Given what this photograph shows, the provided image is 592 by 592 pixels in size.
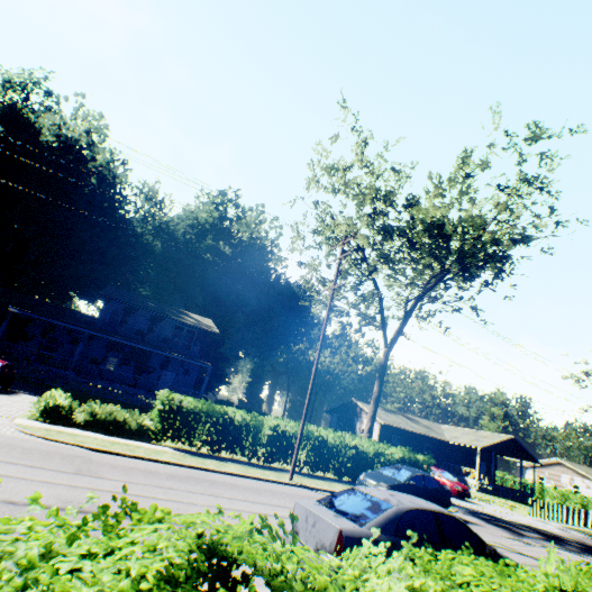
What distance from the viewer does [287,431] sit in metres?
18.7

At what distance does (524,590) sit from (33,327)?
120ft

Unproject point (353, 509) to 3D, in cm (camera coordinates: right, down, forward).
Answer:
(99, 367, 621)

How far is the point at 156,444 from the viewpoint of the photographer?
15.8 meters

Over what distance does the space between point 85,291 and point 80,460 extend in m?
45.1

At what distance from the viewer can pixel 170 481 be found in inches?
417

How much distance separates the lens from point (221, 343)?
55.0 metres

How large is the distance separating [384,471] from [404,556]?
636 inches

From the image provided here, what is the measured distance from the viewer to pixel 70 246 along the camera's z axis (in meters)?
47.5

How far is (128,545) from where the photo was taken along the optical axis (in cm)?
172

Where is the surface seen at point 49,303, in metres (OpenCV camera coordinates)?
(-23.74, 0.76, 35.20)

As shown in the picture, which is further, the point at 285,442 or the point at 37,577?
the point at 285,442

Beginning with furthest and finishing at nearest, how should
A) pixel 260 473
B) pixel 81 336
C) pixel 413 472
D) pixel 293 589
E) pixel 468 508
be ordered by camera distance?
1. pixel 81 336
2. pixel 468 508
3. pixel 413 472
4. pixel 260 473
5. pixel 293 589

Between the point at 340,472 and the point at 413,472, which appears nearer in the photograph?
the point at 413,472

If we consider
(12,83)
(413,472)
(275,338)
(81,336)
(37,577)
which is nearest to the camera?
(37,577)

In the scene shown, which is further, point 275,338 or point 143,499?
point 275,338

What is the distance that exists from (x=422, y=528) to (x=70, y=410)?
14779 mm

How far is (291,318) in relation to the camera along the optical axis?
59.2 m

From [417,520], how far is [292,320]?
170 ft

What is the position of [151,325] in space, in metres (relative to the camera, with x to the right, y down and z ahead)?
(-13.87, 2.80, 34.80)

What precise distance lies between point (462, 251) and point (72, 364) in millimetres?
29696

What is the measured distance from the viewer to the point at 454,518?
6.67m

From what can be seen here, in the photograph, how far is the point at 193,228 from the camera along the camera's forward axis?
60.1 metres
